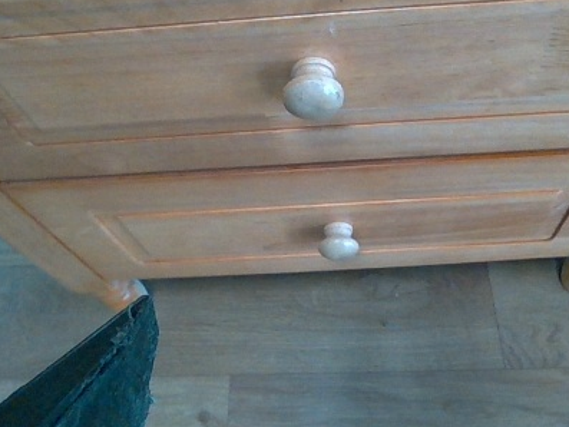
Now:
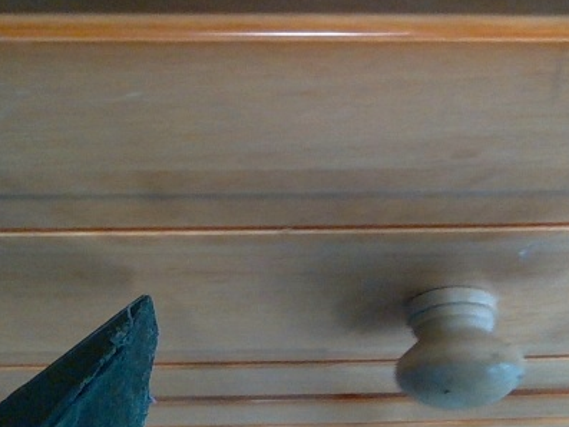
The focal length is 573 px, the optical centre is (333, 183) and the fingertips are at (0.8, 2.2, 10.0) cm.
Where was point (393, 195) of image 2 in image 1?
out of view
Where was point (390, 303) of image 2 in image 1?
[281, 71]
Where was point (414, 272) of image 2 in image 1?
[285, 47]
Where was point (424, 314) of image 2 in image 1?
[296, 71]
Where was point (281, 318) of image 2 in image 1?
[234, 86]
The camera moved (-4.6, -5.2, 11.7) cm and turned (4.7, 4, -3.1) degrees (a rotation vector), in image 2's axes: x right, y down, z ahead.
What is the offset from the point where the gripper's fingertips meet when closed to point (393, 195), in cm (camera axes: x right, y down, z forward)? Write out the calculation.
Same point in image 1: out of view, so can't triangulate
Estimated depth ≈ 8.2 cm
Right of the camera = (x - centre x) · depth / focal length = (393 - 333) · 8.2 / 573 = 0.9 cm
Down from the camera = (y - centre y) · depth / focal length = (195 - 183) · 8.2 / 573 = 0.2 cm
Offset = (right, down, depth) - fingertips = (0.9, 0.2, 8.2) - (0.8, 2.2, 10.0) = (0.1, -2.0, -1.8) cm
If I closed now, would that point be between the fingertips? no
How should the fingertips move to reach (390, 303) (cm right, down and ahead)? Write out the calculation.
Same point in image 1: (281, 71)
Lens distortion: small
Without the rotation = (281, 71) rotated by (-4.7, -4, 3.1) degrees = (246, 115)
Parallax in y = 115 - 303 = -188 px
Pixels from centre = 115 - 183 = -68 px
Depth = (focal length · move down - pixels from centre · move ahead) / parallax = (573 · (-5.2) - (-68) · 11.7) / (-188) = (-2979.6 - (-795.6)) / (-188) = -2184 / (-188) = 11.6 cm
Right of the camera = (x - centre x) · depth / focal length = (390 - 333) · 11.6 / 573 = 1.2 cm
Down from the camera = (y - centre y) · depth / focal length = (303 - 183) · 11.6 / 573 = 2.4 cm
Offset = (right, down, depth) - fingertips = (1.2, 2.4, 11.6) - (0.8, 2.2, 10.0) = (0.4, 0.2, 1.6) cm
If I closed now, would that point be between the fingertips? maybe
